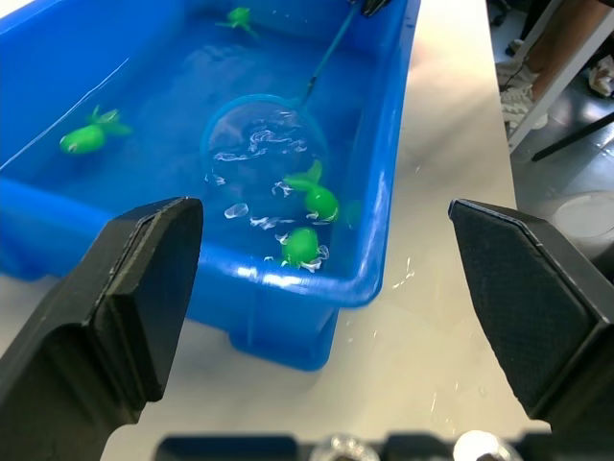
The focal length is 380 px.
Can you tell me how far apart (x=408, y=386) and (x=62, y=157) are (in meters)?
0.22

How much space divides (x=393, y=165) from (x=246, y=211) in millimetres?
85

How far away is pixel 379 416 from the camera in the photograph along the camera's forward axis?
0.18 metres

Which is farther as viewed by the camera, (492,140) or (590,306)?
(492,140)

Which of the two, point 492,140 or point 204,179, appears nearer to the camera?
point 204,179

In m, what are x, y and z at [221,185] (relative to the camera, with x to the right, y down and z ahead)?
(-0.049, -0.026, 0.215)

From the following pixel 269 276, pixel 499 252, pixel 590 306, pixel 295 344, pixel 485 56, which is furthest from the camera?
pixel 485 56

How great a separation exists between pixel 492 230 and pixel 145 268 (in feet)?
0.23

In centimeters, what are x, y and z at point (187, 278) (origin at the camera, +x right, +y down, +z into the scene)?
(-2.7, 1.1, 8.6)

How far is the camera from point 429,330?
0.21 meters

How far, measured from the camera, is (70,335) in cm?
5.3

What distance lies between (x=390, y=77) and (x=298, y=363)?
15.7 cm

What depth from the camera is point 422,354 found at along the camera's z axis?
0.660 ft

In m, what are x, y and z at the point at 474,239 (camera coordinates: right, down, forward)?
(0.040, 0.002, 0.089)

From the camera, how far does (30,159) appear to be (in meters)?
0.20

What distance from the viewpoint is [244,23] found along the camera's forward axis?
0.32 m

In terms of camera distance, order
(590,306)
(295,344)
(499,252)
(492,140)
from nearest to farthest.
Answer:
(590,306) → (499,252) → (295,344) → (492,140)

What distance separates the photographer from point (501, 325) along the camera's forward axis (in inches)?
3.05

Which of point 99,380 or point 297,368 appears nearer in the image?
point 99,380

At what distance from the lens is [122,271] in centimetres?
6.0

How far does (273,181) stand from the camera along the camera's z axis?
221mm

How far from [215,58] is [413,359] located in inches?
10.06

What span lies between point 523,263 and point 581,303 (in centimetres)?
1.4
